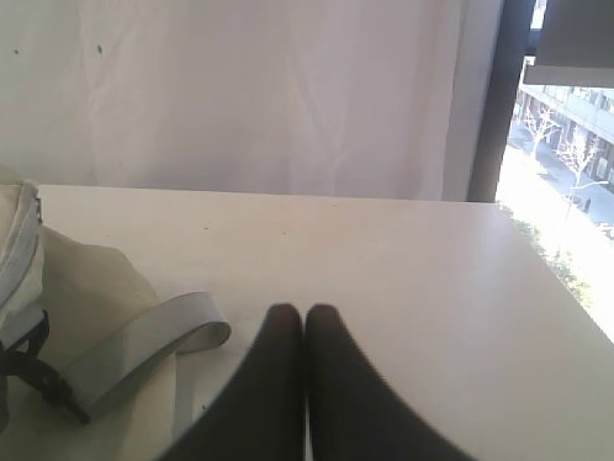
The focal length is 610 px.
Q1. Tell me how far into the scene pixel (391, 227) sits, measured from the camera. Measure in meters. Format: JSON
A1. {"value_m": 0.717}

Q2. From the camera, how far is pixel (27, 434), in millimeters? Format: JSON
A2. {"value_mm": 368}

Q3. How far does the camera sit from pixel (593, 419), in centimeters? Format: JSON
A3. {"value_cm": 43.3}

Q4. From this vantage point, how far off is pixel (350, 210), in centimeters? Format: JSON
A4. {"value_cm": 76.2}

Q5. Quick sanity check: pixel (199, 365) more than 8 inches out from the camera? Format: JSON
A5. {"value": true}

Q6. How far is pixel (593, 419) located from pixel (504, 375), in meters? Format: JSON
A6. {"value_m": 0.064}

